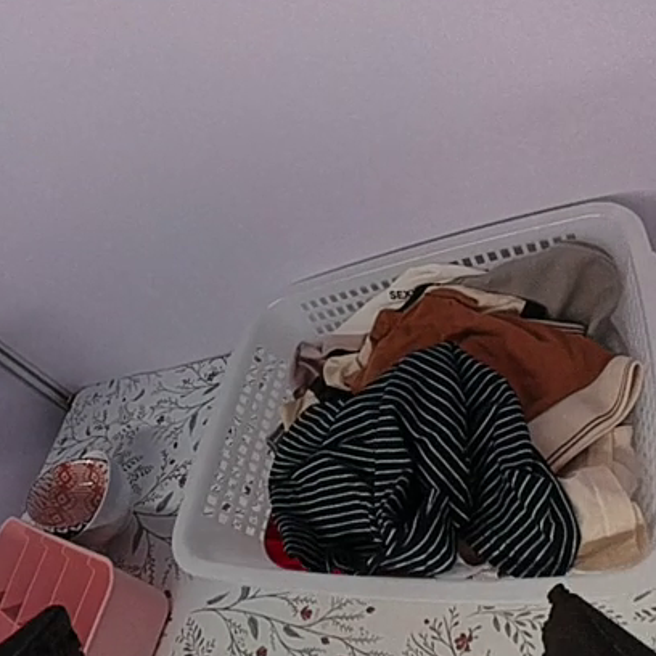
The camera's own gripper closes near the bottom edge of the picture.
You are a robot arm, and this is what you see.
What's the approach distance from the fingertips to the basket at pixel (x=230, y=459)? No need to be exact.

Roughly 30 cm

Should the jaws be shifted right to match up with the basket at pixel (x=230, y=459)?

Nope

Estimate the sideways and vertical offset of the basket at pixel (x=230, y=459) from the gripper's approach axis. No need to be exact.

Left by 6 cm / down by 17 cm

